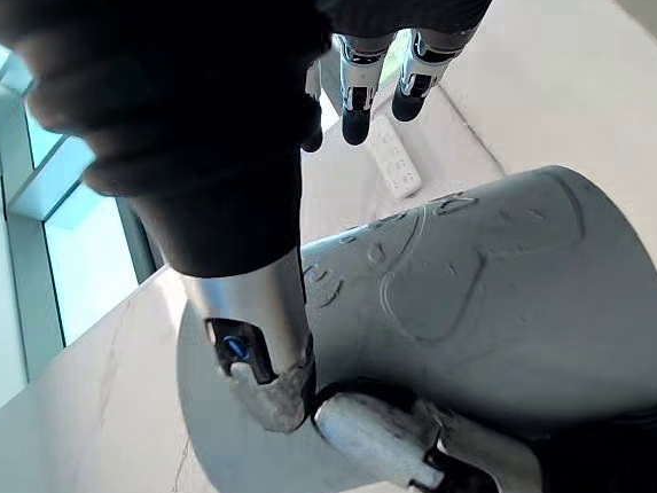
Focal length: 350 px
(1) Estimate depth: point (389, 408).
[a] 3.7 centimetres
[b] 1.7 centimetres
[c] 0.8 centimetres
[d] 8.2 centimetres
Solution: [d] 8.2 centimetres
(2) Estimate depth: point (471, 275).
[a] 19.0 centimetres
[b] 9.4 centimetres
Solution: [b] 9.4 centimetres
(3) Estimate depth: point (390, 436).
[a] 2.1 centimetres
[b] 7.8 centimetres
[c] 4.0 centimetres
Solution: [b] 7.8 centimetres
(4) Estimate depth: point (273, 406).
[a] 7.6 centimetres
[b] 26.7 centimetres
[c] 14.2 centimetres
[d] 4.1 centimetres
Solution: [a] 7.6 centimetres
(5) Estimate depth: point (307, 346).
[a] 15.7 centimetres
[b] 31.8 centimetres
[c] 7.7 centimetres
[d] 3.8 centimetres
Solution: [c] 7.7 centimetres
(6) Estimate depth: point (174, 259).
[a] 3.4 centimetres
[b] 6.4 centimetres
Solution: [b] 6.4 centimetres
